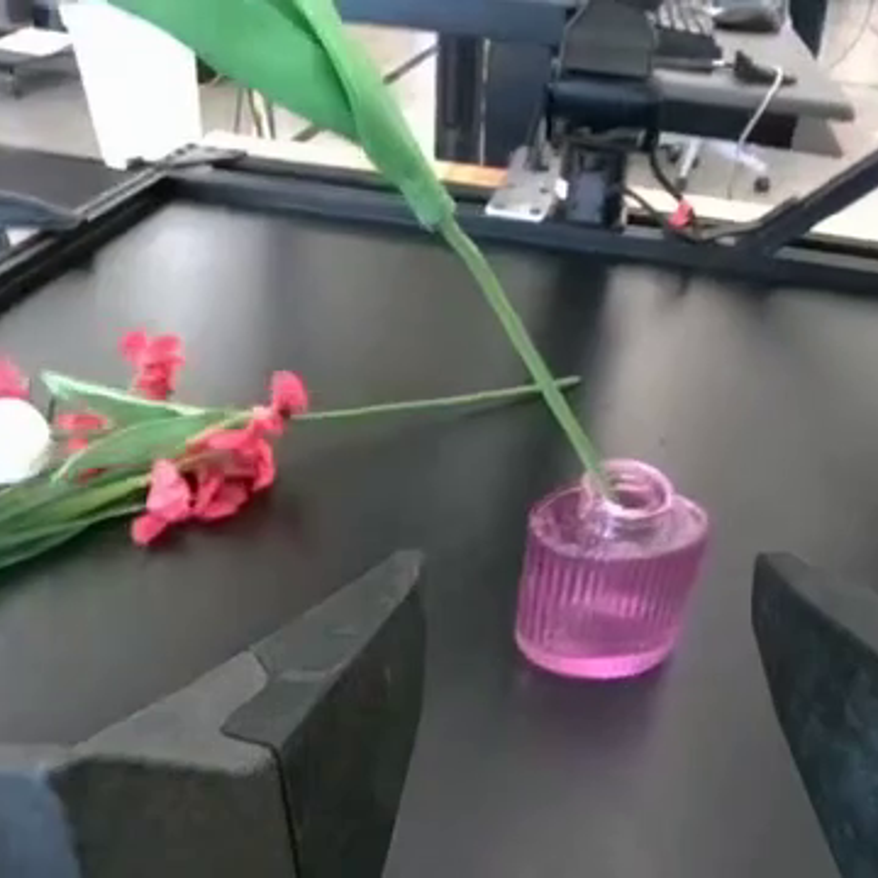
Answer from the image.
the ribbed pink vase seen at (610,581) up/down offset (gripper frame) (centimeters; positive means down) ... 9
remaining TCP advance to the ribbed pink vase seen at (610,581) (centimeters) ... 15
